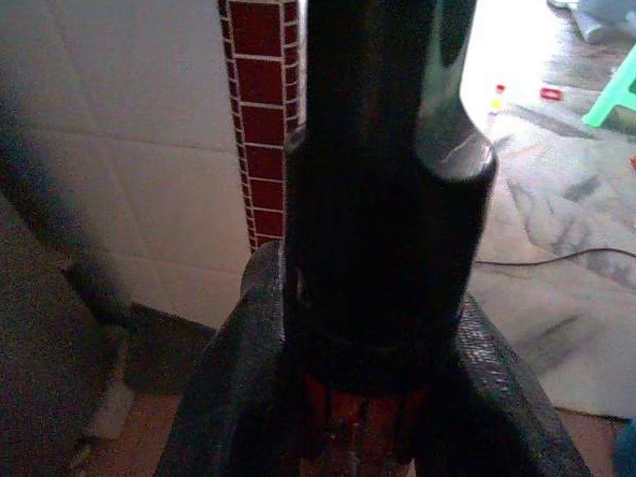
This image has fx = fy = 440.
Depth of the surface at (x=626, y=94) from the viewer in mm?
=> 1359
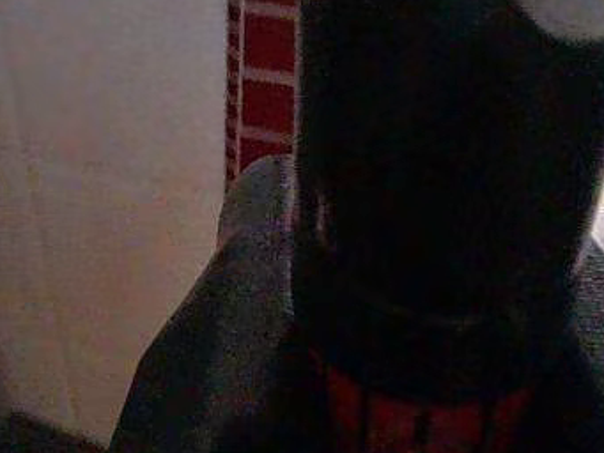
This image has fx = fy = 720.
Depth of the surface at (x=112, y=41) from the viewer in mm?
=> 514
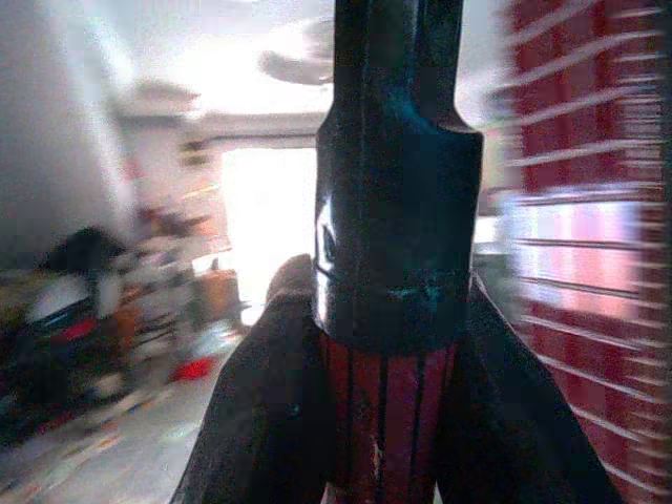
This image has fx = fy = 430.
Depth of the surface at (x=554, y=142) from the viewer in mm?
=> 498
